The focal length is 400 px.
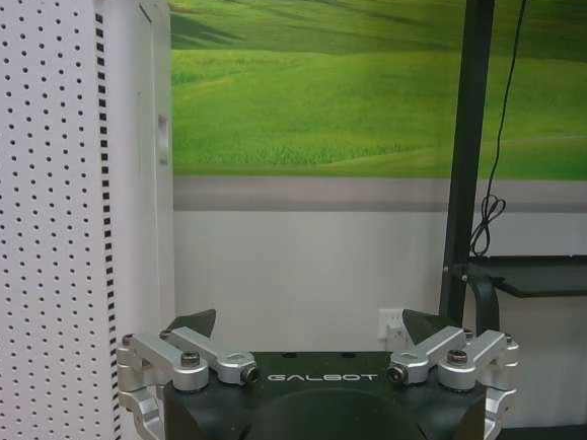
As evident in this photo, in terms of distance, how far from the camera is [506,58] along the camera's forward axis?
0.977 m

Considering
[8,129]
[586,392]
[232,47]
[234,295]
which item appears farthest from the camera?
[586,392]

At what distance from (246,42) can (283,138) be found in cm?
23.1

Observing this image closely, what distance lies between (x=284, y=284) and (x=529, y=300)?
2.215 feet

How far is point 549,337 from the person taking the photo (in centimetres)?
110.9

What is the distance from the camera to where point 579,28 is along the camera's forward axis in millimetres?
985

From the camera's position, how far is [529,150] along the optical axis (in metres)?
1.019

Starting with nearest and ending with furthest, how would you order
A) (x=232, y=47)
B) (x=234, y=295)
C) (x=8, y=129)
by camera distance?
1. (x=8, y=129)
2. (x=232, y=47)
3. (x=234, y=295)

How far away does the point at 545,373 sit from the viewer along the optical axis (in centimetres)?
112.6

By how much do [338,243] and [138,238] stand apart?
2.029ft

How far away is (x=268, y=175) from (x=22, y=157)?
597 mm

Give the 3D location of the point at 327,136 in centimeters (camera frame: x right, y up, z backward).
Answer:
(8.2, 20.0, -96.0)

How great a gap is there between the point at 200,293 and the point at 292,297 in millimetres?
231

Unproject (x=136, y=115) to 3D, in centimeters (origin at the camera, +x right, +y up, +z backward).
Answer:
(-17.6, 11.7, -44.4)

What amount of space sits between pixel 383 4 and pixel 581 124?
23.38 inches

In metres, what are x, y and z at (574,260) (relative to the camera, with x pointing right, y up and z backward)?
(0.701, -0.100, -0.993)

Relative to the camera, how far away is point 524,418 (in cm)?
113.8

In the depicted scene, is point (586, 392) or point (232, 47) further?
point (586, 392)

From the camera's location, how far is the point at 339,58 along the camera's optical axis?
3.072ft

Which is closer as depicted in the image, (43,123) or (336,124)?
(43,123)

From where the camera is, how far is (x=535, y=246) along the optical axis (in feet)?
3.486

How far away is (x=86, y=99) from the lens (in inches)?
15.93

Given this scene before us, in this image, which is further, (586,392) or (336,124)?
(586,392)
